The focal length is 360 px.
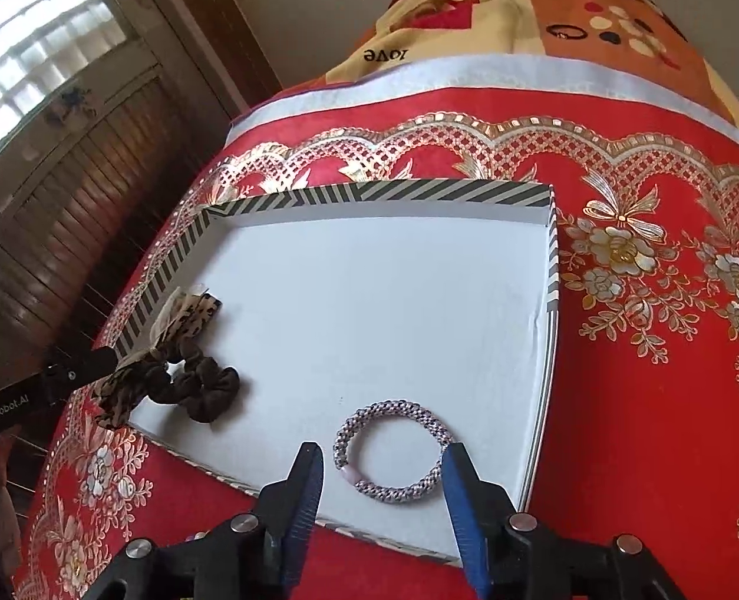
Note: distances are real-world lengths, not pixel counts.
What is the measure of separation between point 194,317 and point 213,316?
0.020 metres

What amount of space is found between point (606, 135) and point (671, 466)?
0.881 feet

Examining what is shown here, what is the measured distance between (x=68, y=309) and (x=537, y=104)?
65.8 centimetres

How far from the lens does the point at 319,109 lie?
389mm

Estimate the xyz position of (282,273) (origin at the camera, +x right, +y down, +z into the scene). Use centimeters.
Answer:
(-7.1, -2.3, 29.2)

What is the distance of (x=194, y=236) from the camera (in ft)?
1.128

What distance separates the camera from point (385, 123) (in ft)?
1.108

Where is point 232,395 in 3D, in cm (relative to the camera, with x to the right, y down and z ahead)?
(-9.4, 6.3, 22.9)

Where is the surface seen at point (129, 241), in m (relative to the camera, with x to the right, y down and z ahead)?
(-0.408, -0.119, 0.523)

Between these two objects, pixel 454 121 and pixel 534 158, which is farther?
pixel 454 121

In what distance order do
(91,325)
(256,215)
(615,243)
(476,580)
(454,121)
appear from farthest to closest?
(91,325)
(256,215)
(454,121)
(615,243)
(476,580)

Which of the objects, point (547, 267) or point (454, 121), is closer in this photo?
point (547, 267)

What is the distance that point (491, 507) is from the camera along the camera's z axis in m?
0.078

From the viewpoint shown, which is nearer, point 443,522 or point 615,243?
point 443,522

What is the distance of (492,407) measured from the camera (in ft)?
0.570

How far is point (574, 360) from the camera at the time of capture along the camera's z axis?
177 millimetres

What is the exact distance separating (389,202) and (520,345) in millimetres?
150

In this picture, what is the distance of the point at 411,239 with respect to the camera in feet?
0.877

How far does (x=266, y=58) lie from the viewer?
2.199 feet

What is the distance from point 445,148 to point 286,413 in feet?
0.828

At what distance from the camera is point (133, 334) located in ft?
0.931

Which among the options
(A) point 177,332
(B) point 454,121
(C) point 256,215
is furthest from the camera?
(C) point 256,215

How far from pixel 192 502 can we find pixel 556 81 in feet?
1.510
